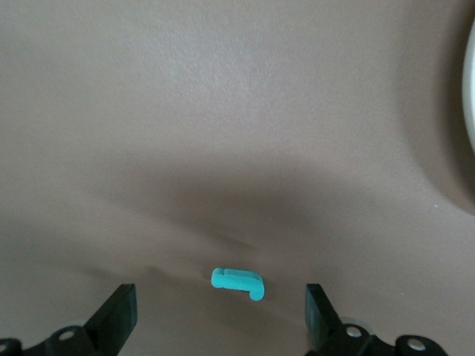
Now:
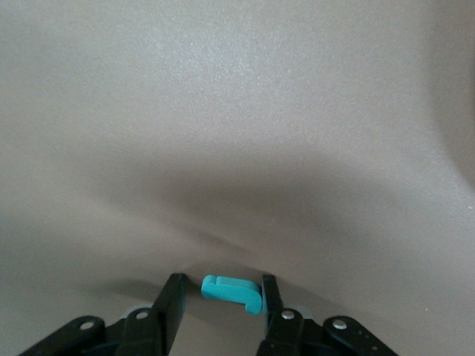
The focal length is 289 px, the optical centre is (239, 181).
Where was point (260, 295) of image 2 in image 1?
[263, 284]
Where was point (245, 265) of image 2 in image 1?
[246, 258]
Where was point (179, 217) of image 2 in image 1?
[190, 217]
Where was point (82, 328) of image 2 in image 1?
on the gripper
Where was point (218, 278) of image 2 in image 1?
[225, 270]
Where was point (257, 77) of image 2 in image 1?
[256, 99]
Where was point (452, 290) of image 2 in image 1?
[423, 276]
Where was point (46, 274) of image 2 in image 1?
[74, 269]
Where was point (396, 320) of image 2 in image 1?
[377, 303]
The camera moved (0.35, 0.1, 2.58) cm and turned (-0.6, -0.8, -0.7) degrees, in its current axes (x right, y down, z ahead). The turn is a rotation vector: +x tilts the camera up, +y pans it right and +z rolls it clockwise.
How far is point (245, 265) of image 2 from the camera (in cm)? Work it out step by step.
Same point in image 1: (246, 258)
Lens distortion: small
With the camera's turn undone = (246, 258) rotated by (0.6, 0.8, 0.7) degrees = (249, 255)
Parallax in y = 255 − 265 = -10 px
Pixels from centre = 255 − 181 = 74 px
Depth = (focal length × move down − pixels from centre × move ahead) / parallax = (289 × 0.1 − 74 × 2.58) / (-10) = (28.9 − 190.92) / (-10) = -162.02 / (-10) = 16.2 cm
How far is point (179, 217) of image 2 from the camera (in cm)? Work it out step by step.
Same point in image 1: (190, 217)
Lens distortion: small
With the camera's turn undone = (190, 217) rotated by (0.6, 0.8, 0.7) degrees = (194, 213)
Parallax in x = 194 − 179 = 15 px
Pixels from centre = 194 − 239 = -45 px
Depth = (focal length × move right − pixels from centre × move ahead) / parallax = (289 × 0.35 − (-45) × 2.58) / 15 = (101.15 − (-116.1)) / 15 = 217.25 / 15 = 14.5 cm
